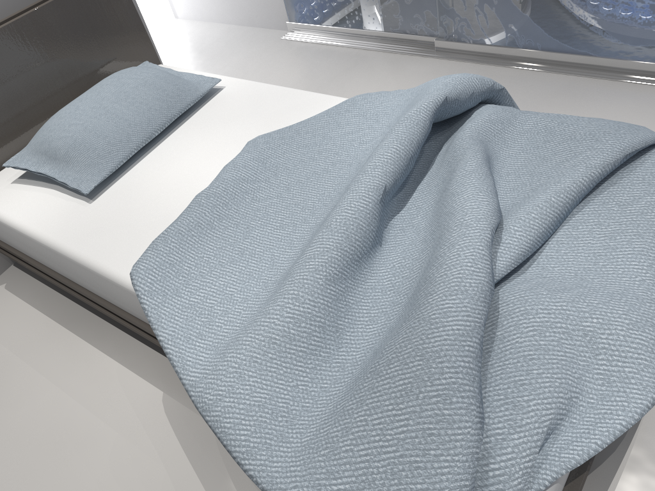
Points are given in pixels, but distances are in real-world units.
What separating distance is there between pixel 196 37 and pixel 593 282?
331 cm

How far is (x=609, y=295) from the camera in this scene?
1.11 metres

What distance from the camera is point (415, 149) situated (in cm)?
146

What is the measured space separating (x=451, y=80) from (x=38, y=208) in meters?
1.37

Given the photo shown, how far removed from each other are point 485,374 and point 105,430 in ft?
3.95

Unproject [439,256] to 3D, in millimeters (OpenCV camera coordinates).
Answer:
(231, 23, 1173)

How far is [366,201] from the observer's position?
52.2 inches

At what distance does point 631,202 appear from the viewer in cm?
132

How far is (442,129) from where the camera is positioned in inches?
65.6

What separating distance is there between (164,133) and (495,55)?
1.67m

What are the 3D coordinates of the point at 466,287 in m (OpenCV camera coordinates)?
(0.26, 0.08, 1.07)

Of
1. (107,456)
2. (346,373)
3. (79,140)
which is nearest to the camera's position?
(346,373)

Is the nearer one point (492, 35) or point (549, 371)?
point (549, 371)

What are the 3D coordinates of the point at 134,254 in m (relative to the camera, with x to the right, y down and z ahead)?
(-0.54, 0.02, 1.59)

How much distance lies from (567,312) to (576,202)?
0.36 m

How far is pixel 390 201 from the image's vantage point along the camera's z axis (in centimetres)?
144

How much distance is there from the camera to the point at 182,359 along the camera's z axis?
4.16 feet

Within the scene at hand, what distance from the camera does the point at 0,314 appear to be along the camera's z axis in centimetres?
217

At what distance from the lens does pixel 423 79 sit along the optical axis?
2795 millimetres

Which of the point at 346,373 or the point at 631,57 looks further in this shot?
the point at 631,57

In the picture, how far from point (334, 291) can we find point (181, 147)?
1.00m

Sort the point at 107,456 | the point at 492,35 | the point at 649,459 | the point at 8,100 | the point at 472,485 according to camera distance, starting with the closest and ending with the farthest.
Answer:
the point at 472,485
the point at 649,459
the point at 107,456
the point at 8,100
the point at 492,35

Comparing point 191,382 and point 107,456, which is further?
point 107,456
